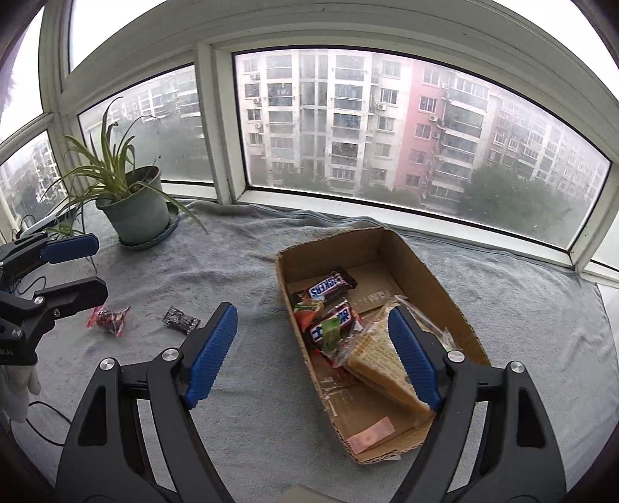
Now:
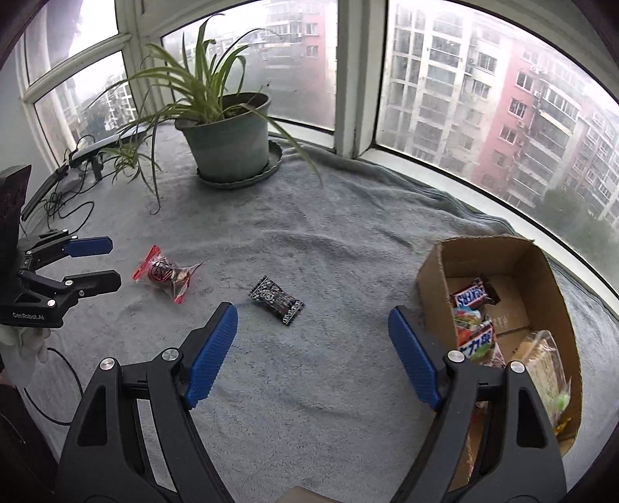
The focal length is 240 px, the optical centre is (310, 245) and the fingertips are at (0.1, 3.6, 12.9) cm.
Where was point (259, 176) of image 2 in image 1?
[163, 234]
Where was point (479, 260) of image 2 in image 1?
[332, 257]
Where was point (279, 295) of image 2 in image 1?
[182, 317]
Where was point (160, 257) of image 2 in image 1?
[102, 308]
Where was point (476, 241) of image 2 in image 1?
[318, 243]
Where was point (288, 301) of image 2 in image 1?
[188, 320]
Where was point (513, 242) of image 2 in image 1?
[363, 233]
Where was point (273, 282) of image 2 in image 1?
[177, 309]
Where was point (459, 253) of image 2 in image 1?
[304, 256]
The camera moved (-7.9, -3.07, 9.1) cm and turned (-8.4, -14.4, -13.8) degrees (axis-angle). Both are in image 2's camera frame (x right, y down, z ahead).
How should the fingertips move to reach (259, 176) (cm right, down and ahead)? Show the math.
Match in image 1: (163, 234)
Lens distortion: too large to triangulate
Depth by eye ~ 33.8 cm
Right of the camera ~ -7.5 cm
Down from the camera ~ -10.2 cm
From the fingertips = (right, down, depth) - fingertips = (-7.5, -10.2, 33.8) - (0.1, 3.6, 12.9) = (-7.6, -13.8, 20.9) cm
Is that point where the fingertips would close? no
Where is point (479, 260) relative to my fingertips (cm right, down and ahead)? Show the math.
Match in image 1: (332, 257)
Lens distortion: too large to triangulate
Depth by eye ~ 21.8 cm
Right of the camera ~ 18.8 cm
Down from the camera ~ 1.8 cm
From the fingertips = (right, down, depth) - fingertips = (18.8, 1.8, 21.8) - (0.1, 3.6, 12.9) = (18.7, -1.8, 8.9) cm
Is that point where the fingertips would close? no
